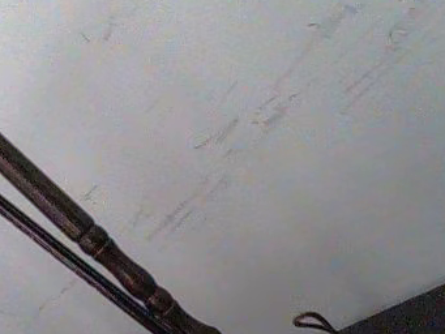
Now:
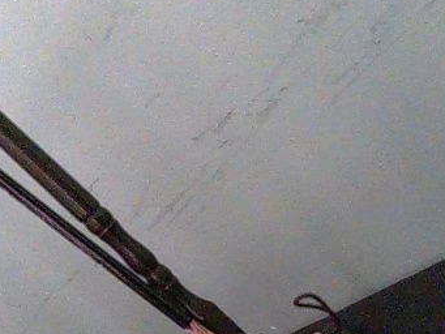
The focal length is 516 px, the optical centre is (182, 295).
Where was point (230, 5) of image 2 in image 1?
[236, 7]
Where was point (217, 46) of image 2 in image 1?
[222, 50]
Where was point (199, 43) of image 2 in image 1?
[203, 47]
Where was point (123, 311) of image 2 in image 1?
[120, 321]
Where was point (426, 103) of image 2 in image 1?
[443, 114]
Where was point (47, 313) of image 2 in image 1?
[42, 322]
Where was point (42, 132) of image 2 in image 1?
[37, 137]
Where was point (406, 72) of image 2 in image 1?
[424, 80]
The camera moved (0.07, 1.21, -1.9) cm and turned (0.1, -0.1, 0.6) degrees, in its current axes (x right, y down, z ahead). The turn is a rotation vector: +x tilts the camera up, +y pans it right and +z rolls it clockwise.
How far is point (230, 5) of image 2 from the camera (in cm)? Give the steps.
Same point in image 1: (236, 7)
Lens distortion: small
Corrected for the turn = (236, 7) rotated by (-0.1, 0.1, -0.6) degrees = (234, 8)
Parallax in x = 234 - 230 = 4 px, too small to triangulate
Estimated depth ≈ 31.3 cm
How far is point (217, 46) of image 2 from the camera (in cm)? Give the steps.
Same point in image 1: (222, 50)
Lens distortion: small
Corrected for the turn = (222, 50) rotated by (-0.1, 0.1, -0.6) degrees = (220, 51)
Parallax in y = 51 - 46 = 5 px, too small to triangulate
Estimated depth ≈ 33.1 cm
